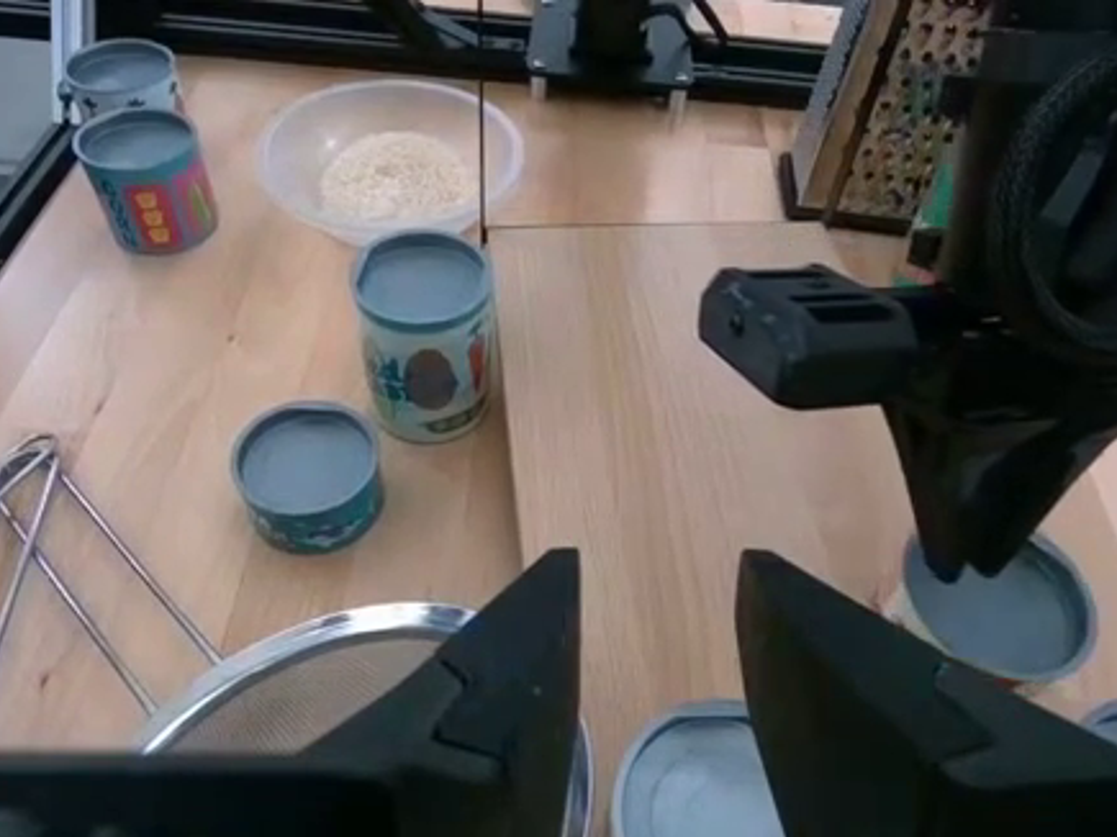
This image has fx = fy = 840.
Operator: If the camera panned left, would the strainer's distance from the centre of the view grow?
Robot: No.
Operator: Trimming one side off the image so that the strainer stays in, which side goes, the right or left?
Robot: Right.
